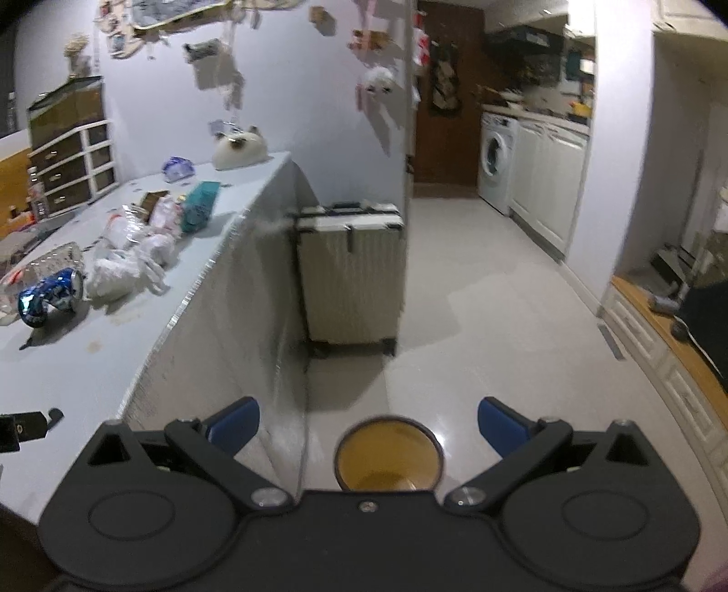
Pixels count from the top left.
What's the distance to pixel 572,77 from the camera position? In mm, please. 1840
What's the distance to pixel 457,75 from the camera position? In mm, please. 2551
What's the distance to pixel 434,288 from the camera position? In mm, please. 1759
What's the distance to pixel 357,143 from the camera position? In mm, please. 1082
What's the distance to pixel 345,206 from the camera position? In mm, please. 1164
What's the distance to pixel 179,394 from the camera position? In mm, please. 307
Please compute the straight-line distance between pixel 94,451 and pixel 457,75. In mm, please. 3521
What's the z-distance of pixel 94,451 from the camera? In mm, please. 61
